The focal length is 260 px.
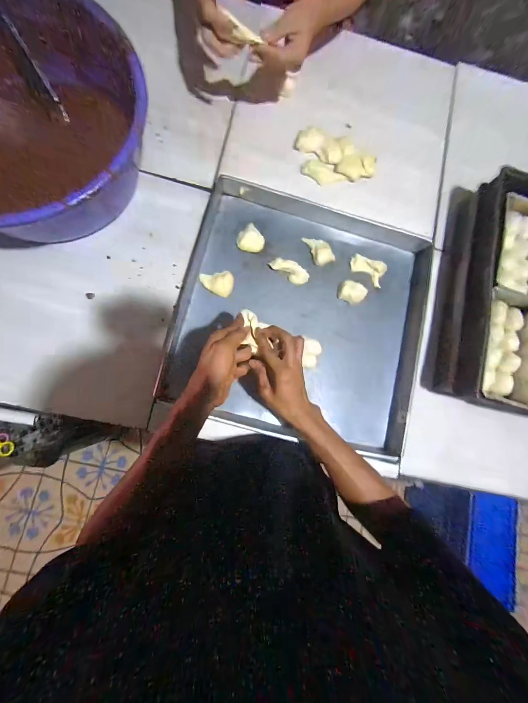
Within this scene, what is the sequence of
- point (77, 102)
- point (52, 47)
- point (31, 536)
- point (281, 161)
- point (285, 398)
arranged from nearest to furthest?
point (285, 398) → point (52, 47) → point (77, 102) → point (281, 161) → point (31, 536)

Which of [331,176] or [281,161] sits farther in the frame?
[281,161]

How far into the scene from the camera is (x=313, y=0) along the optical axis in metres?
0.447

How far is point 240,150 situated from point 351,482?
0.763m

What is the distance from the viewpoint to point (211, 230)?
53.3 cm

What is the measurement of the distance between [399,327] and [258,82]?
62.2 cm

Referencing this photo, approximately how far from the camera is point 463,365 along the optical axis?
494 millimetres

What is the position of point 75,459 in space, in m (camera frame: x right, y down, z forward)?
(-0.911, 0.520, 1.270)

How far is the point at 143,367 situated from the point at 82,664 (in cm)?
38.9

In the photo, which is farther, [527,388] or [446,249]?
[446,249]

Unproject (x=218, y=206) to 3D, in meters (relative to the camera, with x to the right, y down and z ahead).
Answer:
(-0.093, -0.295, 0.536)

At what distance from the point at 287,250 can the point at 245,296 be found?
0.425 ft

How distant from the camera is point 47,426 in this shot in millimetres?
617

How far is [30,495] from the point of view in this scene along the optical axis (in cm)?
123.5

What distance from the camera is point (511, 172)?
499 mm

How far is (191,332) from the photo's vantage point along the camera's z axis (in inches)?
19.95

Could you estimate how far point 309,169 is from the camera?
0.590 m

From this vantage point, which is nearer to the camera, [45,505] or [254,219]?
[254,219]

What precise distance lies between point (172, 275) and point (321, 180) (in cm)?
40.5

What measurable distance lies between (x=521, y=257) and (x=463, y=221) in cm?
13.1

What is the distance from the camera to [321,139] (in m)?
0.566

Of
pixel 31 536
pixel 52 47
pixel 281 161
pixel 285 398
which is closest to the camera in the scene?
pixel 285 398

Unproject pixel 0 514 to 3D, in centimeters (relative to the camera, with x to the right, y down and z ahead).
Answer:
(-120.1, 74.5, 120.1)
